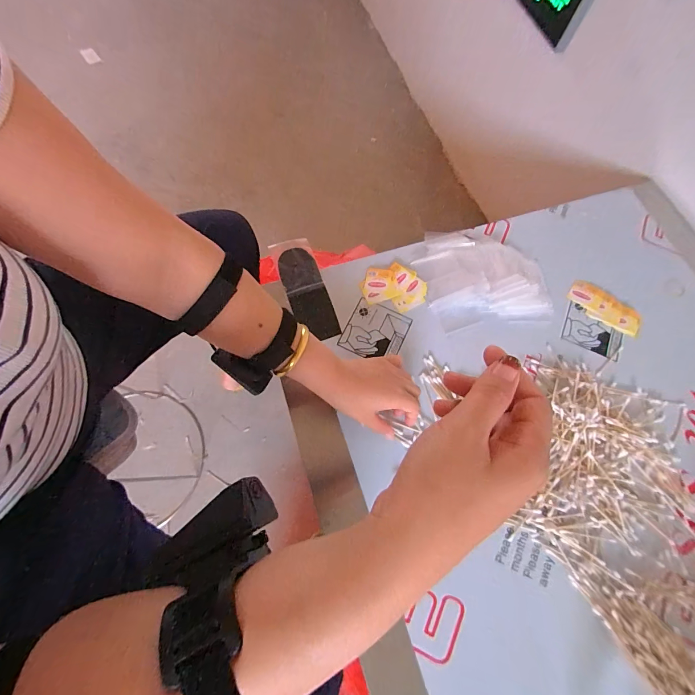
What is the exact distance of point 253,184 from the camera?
4.011 ft

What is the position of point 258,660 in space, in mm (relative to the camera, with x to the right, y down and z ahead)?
(-36, 127, 139)

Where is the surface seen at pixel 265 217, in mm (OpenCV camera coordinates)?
(-267, -425, 1117)

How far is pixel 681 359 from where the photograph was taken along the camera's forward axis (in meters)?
0.554

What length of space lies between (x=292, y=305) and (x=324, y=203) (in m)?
0.772

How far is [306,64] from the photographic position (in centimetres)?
142.4

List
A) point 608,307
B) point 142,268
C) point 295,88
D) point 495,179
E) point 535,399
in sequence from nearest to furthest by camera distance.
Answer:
1. point 535,399
2. point 142,268
3. point 608,307
4. point 495,179
5. point 295,88

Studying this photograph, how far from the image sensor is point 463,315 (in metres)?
0.537

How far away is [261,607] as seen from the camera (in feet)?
0.493

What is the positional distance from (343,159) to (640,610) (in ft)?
4.623

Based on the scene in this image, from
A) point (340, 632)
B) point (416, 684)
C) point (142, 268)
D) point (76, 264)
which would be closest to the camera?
point (340, 632)

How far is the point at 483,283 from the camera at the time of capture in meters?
0.552

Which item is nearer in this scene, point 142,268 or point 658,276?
point 142,268

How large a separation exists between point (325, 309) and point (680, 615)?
1.970 feet

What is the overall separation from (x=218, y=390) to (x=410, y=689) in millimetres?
738

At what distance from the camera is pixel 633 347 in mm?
551

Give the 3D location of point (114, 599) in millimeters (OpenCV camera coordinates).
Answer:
(-123, 134, 181)

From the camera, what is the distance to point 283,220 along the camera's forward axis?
3.694 feet

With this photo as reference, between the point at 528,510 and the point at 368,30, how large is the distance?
6.254 feet

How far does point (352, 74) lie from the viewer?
4.641ft

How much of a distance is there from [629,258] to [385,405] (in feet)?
1.793

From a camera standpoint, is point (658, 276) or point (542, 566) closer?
point (542, 566)

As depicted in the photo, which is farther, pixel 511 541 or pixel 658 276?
pixel 658 276
